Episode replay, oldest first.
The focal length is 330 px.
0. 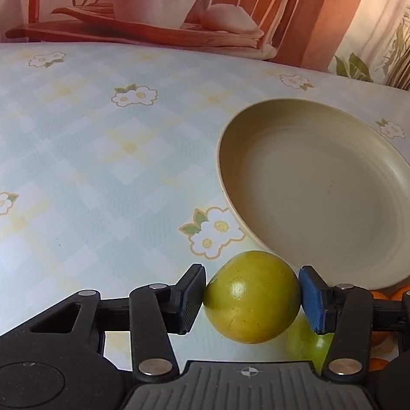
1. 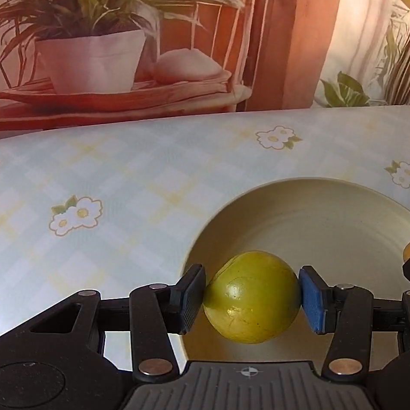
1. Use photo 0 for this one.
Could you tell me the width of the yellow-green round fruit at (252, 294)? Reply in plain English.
I'd estimate 4.2 cm.
